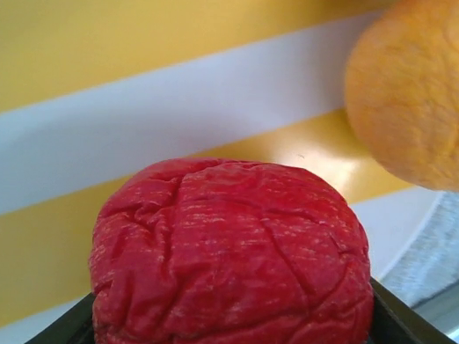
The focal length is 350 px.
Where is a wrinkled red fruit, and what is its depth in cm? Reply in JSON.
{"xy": [230, 260], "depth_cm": 6.5}
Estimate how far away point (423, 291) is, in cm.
14.9
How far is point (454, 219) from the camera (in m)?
0.15
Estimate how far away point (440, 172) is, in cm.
8.6
